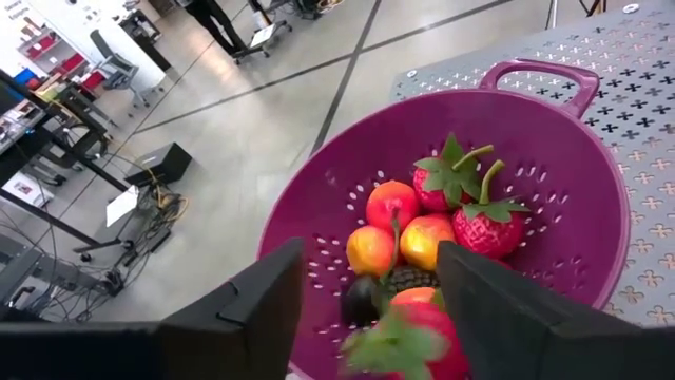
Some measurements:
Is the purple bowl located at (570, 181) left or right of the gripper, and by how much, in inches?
right by 3.2
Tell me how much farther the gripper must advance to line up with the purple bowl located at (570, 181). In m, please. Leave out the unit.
0.033
